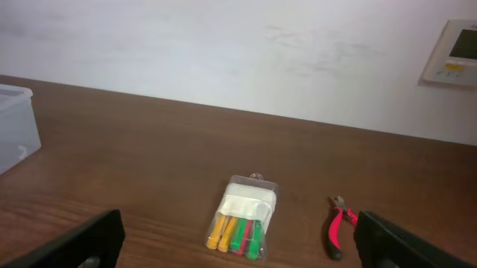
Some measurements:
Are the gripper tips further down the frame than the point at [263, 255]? No.
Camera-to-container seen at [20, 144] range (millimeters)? Roughly 362 mm.
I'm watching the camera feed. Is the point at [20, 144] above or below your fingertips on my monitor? Above.
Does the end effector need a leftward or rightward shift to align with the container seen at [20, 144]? Left.
